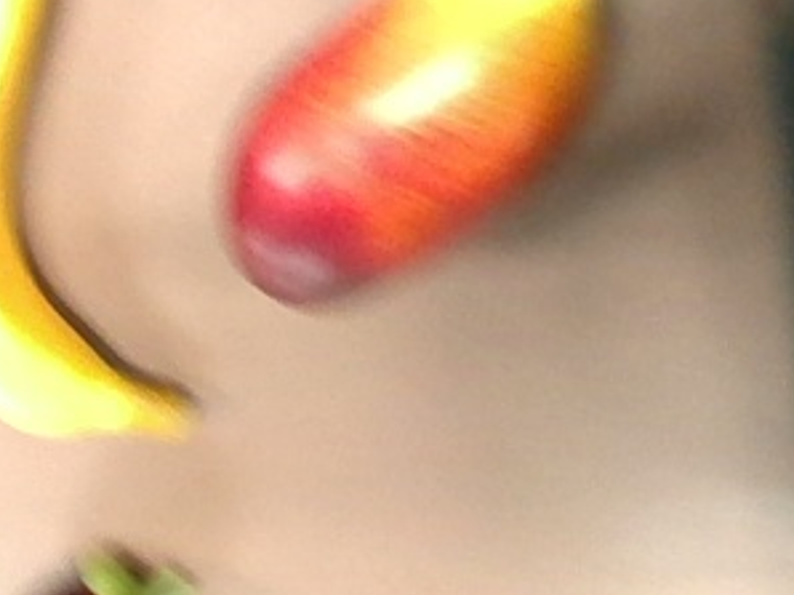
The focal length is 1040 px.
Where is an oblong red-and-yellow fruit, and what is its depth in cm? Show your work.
Location: (414, 108)
Endpoints: (337, 26), (496, 206)
Size in pixels = √((496 - 337)² + (206 - 26)²) = 240 px
Real size ≈ 6.0 cm
Distance = focal length × real size / size in pixels = 1040 × 6.0 / 240 = 26.0 cm
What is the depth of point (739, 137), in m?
0.284
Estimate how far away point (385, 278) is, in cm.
27.3
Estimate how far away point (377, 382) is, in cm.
35.2
